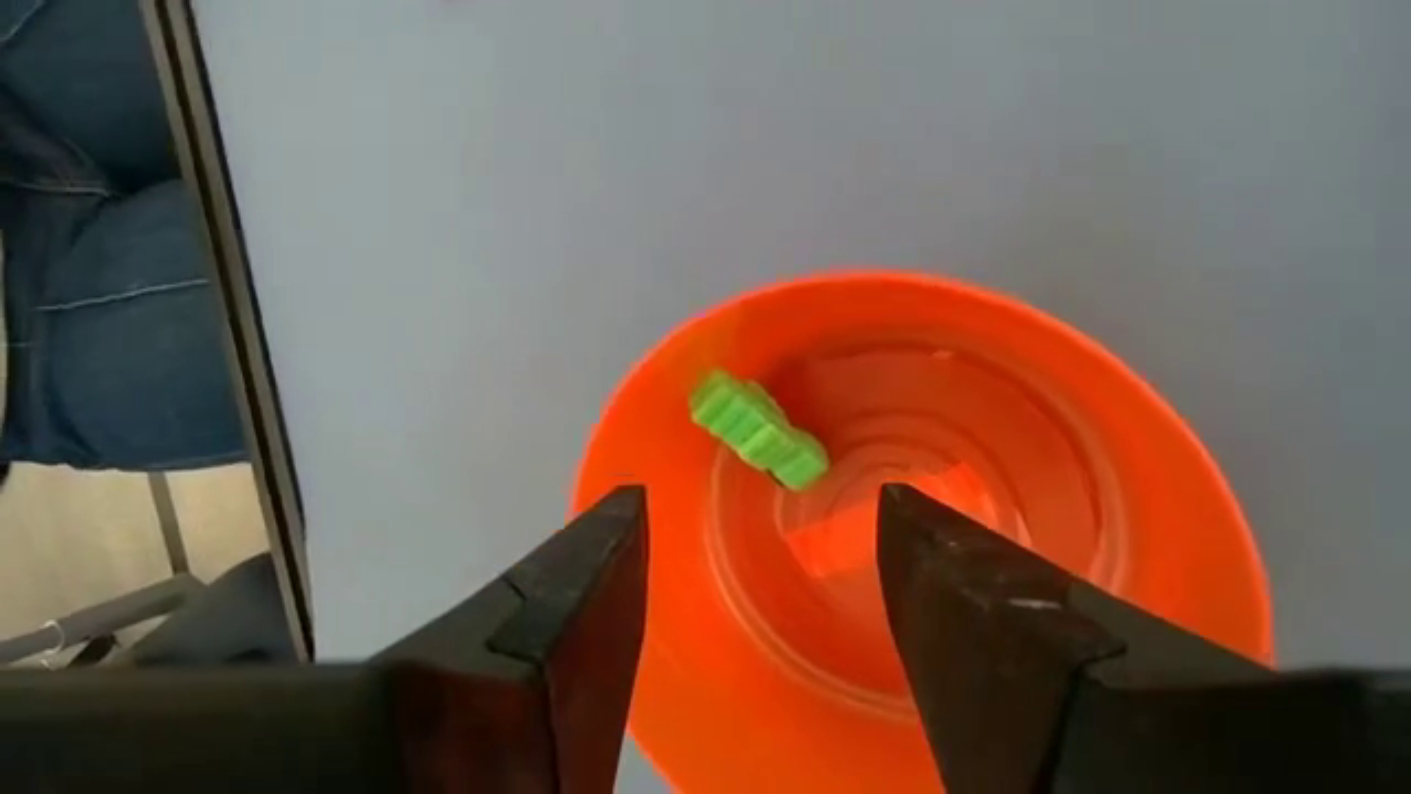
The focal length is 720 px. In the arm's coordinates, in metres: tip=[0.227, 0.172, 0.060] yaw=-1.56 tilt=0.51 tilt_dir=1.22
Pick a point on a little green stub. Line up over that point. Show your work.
Little green stub: at (737, 411)
Where the gripper would land: (866, 436)
Offset right in the picture ≈ -0.021 m
Offset up in the picture ≈ 0.008 m
Picture right, in the arm's axes = (cos(yaw), sin(yaw)) = (cos(-1.56), sin(-1.56)) = (0.011, -1.000)
Picture up, in the arm's axes = (-sin(yaw), cos(yaw)) = (1.000, 0.011)
Move = offset right · picture right + offset up · picture up = -0.021 · (0.011, -1.000) + 0.008 · (1.000, 0.011) = (0.008, 0.021) m
Target = tip + move = (0.227, 0.172) + (0.008, 0.021) = (0.235, 0.193) m
Length of the move = √(0.008² + 0.021²) = 0.022 m
Already lined up (within 0.02 m)? 0.022 ≥ 0.02, so no
